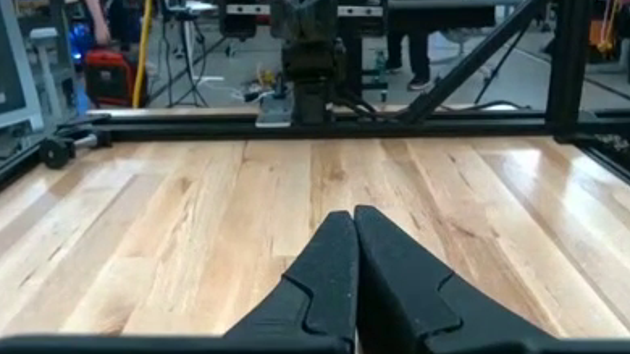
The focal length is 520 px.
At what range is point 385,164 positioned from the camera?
67.8cm

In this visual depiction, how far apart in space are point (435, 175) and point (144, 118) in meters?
0.470

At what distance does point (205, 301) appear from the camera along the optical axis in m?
0.420

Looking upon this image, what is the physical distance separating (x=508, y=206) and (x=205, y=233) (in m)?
0.317

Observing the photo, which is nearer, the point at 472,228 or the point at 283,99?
the point at 472,228

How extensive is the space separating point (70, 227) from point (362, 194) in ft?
1.025

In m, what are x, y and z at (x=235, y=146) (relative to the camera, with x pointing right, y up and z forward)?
(-0.116, 0.045, 0.754)

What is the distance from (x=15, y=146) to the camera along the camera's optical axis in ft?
6.941

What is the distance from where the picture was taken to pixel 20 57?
77.55 inches

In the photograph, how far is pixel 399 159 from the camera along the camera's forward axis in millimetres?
695

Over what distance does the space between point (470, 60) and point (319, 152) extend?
250 millimetres

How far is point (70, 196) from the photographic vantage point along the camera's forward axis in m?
0.608

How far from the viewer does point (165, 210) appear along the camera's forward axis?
0.567 metres

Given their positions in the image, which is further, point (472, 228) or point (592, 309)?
point (472, 228)

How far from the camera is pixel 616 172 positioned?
0.641m

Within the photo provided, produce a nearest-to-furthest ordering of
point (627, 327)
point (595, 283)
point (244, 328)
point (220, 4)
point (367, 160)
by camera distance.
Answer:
point (244, 328), point (627, 327), point (595, 283), point (220, 4), point (367, 160)

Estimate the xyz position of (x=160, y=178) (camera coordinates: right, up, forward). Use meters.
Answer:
(-0.191, -0.001, 0.648)

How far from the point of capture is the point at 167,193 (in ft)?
2.007

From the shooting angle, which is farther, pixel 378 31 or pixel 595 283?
pixel 378 31

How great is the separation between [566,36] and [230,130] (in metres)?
0.496

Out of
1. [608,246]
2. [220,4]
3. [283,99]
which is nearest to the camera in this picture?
[608,246]

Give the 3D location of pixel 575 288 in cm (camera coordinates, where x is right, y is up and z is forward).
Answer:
(20.7, -8.8, 42.3)

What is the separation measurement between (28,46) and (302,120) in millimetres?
1800
